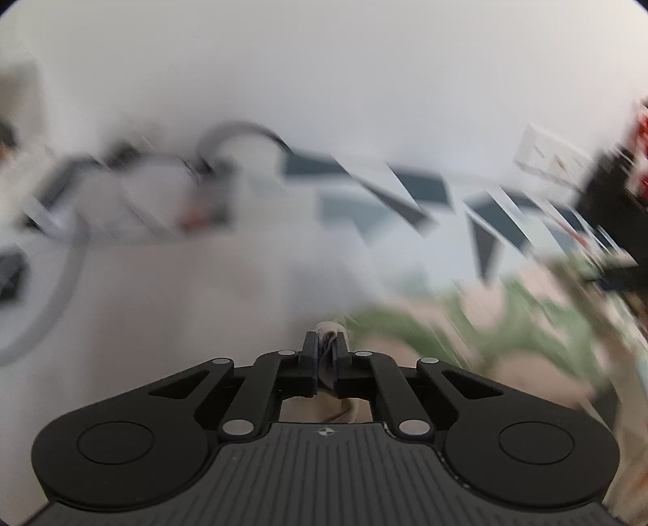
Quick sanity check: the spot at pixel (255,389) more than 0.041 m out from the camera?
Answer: yes
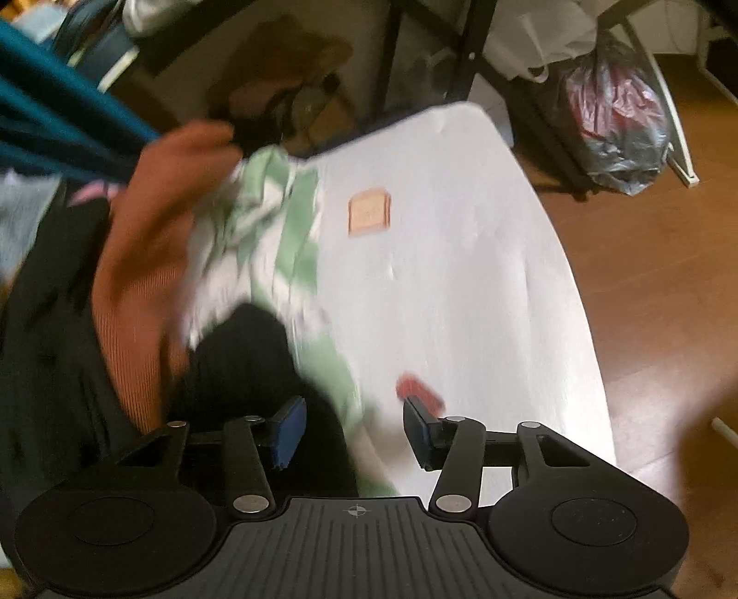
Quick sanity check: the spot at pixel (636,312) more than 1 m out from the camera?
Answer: no
